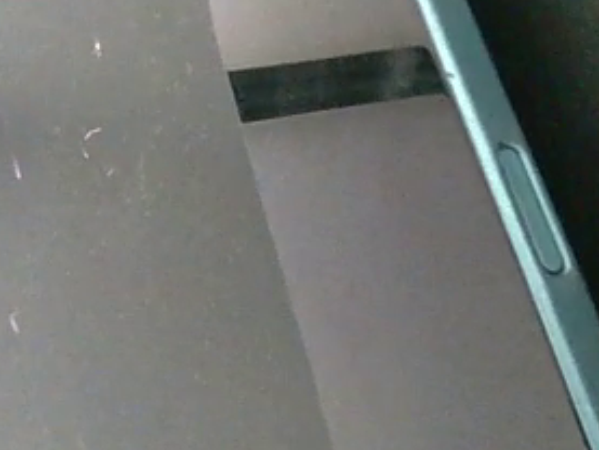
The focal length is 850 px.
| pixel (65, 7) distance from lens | 28.6cm |
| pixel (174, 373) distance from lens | 22.0cm |
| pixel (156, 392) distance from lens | 22.9cm |
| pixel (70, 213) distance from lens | 28.1cm |
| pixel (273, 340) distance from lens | 18.0cm |
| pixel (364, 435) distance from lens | 14.1cm |
